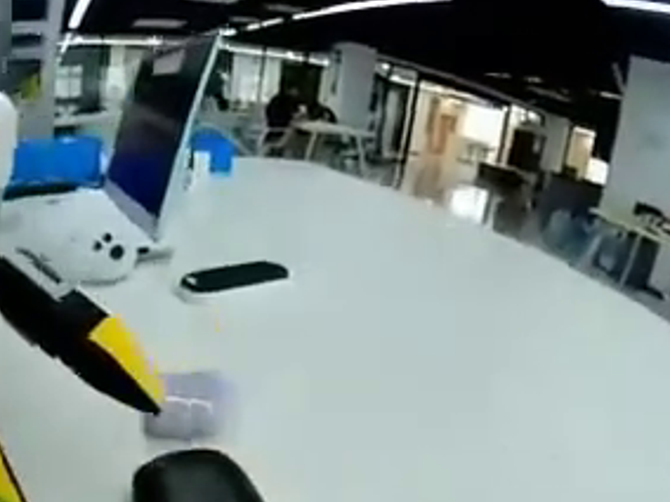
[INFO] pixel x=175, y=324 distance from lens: 0.395 m
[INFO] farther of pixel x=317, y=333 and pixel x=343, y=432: pixel x=317, y=333
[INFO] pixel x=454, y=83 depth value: 5.871 m
